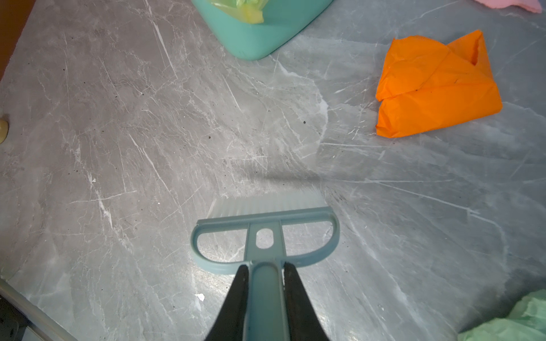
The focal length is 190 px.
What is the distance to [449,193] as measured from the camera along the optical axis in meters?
0.187

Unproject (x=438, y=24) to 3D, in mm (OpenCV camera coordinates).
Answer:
(197, -150, 218)

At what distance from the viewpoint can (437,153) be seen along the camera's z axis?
0.196m

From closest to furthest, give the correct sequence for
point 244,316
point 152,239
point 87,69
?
1. point 244,316
2. point 152,239
3. point 87,69

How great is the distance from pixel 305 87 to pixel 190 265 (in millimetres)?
257

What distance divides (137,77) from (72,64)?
0.597ft

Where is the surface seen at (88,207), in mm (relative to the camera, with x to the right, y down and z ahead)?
(-282, 65, 305)

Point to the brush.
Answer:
[266,230]

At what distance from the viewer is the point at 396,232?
0.192m

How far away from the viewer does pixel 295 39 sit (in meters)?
0.261

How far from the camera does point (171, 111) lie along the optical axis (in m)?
0.295

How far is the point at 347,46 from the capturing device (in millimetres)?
240

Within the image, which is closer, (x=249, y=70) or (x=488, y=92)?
(x=488, y=92)

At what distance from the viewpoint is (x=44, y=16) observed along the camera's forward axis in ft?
1.463

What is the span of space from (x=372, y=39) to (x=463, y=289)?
0.259 meters

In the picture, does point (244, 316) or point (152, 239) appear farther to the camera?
point (152, 239)

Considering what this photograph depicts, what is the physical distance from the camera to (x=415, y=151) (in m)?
0.201

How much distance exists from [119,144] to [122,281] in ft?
0.627
